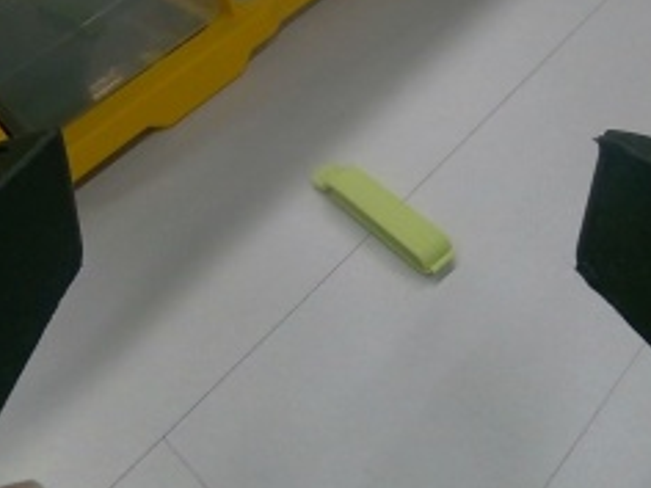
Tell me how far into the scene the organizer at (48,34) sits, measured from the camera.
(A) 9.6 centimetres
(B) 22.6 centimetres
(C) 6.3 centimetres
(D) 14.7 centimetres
B
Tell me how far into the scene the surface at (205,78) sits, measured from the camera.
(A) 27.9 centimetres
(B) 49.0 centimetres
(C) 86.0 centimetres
A
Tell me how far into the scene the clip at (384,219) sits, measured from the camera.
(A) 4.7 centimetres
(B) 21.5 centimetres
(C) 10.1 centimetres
B
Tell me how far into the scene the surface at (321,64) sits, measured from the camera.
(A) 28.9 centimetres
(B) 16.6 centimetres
A
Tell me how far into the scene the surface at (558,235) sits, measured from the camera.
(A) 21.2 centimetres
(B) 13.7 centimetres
A
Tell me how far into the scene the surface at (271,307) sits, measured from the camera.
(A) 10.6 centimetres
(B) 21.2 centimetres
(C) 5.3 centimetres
B
